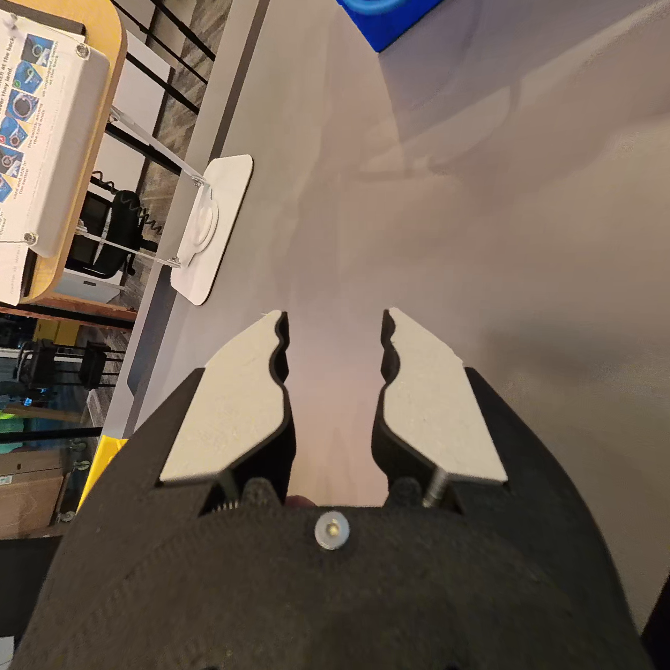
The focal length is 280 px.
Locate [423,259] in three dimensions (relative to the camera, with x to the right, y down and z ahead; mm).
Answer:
(63, -53, 199)

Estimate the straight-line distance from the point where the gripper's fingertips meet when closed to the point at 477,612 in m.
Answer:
0.116

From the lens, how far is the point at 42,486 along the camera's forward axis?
2706mm

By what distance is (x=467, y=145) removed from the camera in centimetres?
19.3

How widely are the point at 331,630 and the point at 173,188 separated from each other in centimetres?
368.0

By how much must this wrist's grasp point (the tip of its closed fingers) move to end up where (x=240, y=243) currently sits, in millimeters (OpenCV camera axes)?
(-126, -111, 231)

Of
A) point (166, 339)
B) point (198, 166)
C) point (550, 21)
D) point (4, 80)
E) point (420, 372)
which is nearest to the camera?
point (420, 372)

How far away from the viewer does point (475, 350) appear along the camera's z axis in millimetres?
167

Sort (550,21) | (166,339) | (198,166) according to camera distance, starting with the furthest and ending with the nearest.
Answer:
(198,166)
(166,339)
(550,21)

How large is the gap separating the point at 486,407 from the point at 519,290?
0.111m

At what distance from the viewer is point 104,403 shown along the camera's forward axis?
3109mm

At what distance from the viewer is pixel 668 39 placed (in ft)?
0.446

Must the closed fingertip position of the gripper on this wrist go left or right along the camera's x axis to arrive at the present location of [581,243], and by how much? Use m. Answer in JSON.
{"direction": "right", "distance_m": 0.126}

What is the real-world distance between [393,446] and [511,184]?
0.595ft

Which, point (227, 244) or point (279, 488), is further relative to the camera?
point (227, 244)

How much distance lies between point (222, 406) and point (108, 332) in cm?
451.7

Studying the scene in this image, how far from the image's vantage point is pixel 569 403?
136 mm

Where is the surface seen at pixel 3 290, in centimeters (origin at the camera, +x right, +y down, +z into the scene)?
(-35.3, -4.7, 29.9)

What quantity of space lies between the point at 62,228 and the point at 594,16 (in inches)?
18.27

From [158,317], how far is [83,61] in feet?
1.153

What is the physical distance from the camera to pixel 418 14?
0.234 meters

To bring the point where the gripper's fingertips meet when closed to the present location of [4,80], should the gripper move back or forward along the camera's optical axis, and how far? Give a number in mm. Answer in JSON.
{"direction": "forward", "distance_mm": 143}

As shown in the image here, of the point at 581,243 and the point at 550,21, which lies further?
the point at 550,21

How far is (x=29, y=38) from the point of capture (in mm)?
284

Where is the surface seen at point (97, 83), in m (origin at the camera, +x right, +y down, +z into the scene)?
(-0.242, -0.257, 0.287)

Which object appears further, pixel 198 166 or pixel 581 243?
pixel 198 166

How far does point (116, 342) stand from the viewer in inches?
127.85
